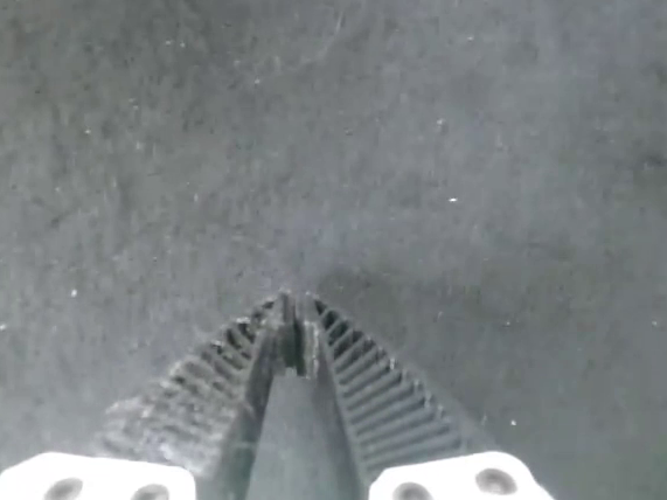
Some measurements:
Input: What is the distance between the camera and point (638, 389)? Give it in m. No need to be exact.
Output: Its depth is about 0.14 metres.
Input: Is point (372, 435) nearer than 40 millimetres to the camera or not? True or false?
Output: false
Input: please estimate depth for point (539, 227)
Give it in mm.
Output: 139 millimetres from the camera.
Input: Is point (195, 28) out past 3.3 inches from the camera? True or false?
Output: true
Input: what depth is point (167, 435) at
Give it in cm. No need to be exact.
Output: The camera is 8 centimetres from point (167, 435).
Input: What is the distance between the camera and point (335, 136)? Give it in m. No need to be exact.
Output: About 0.14 metres.
